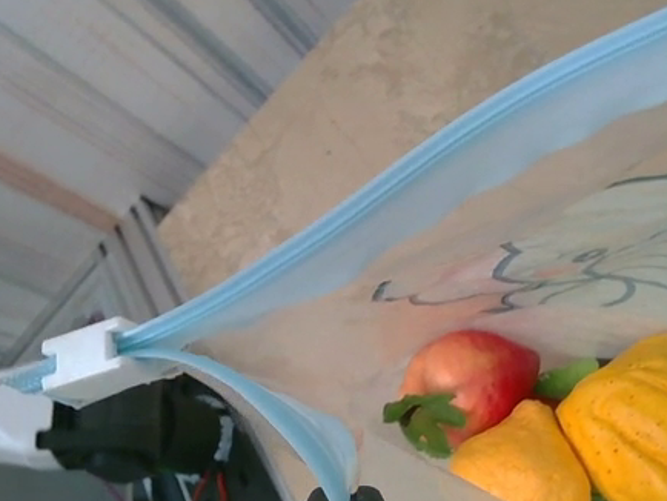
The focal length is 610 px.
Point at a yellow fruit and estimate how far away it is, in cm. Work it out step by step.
Location: (521, 460)
Edge pixels: (486, 432), (590, 490)
Size in pixels = √((590 - 486)² + (490 - 432)²) = 119 px
Physical size ≈ 4.4 cm
Distance from the camera = focal length × physical size / size in pixels = 610 × 4.4 / 119 = 22.6 cm
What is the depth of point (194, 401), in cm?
47.2
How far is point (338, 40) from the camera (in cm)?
58.5
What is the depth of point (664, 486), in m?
0.211
